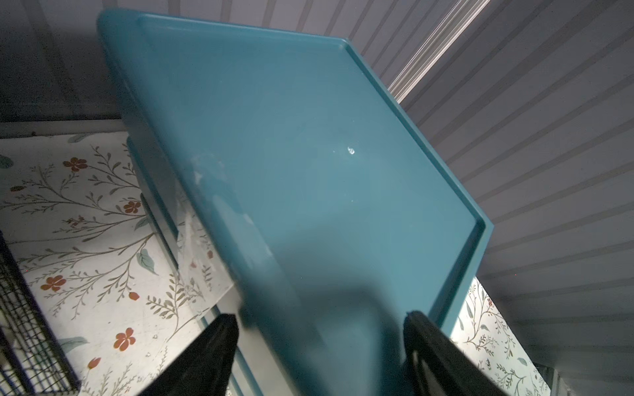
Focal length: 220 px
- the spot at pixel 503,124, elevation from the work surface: 0.19 meters
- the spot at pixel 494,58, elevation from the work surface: 0.24 meters
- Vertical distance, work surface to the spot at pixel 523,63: 0.27 meters
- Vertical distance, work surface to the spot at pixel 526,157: 0.18 meters
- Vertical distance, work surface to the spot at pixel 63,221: 0.00 meters
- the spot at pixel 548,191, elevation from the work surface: 0.18 meters
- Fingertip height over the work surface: 0.20 meters
